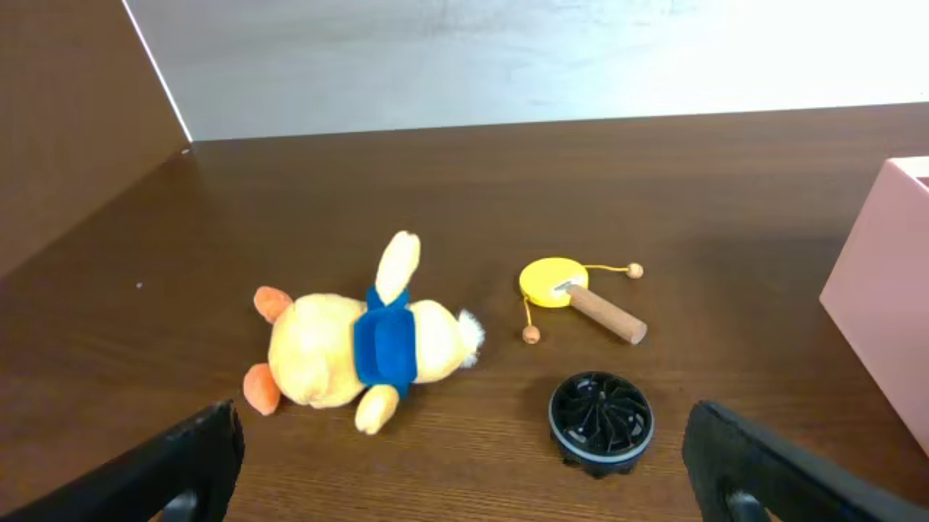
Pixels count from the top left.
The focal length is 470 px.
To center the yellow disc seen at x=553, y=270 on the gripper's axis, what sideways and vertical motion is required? right 65 millimeters, then down 87 millimeters
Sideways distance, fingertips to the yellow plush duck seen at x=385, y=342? left 45 millimeters
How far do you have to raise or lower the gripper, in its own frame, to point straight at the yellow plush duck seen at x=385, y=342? down 83 millimeters
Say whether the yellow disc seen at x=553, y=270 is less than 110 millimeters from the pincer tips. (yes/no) no
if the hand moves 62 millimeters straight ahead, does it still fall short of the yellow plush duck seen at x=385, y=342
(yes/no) yes
